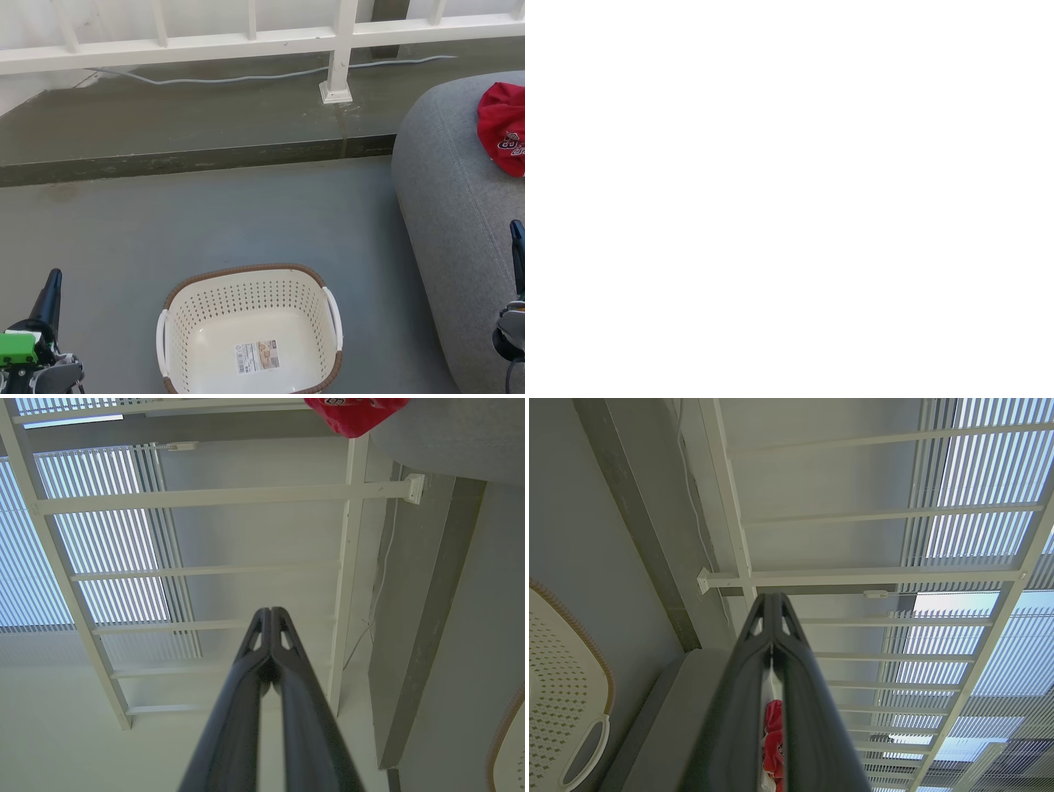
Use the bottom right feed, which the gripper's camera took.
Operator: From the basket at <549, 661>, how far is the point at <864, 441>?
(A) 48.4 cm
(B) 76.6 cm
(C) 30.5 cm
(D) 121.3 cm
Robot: B
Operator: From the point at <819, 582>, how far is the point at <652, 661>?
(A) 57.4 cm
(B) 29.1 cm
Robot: A
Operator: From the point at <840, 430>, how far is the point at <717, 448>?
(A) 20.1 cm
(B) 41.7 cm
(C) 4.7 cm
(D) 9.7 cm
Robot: B
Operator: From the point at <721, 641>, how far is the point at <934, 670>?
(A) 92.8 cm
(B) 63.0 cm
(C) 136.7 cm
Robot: A
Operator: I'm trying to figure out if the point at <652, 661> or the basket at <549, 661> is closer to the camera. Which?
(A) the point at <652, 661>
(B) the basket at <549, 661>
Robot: B
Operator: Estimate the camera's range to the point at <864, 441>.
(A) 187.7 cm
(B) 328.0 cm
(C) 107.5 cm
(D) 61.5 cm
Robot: D
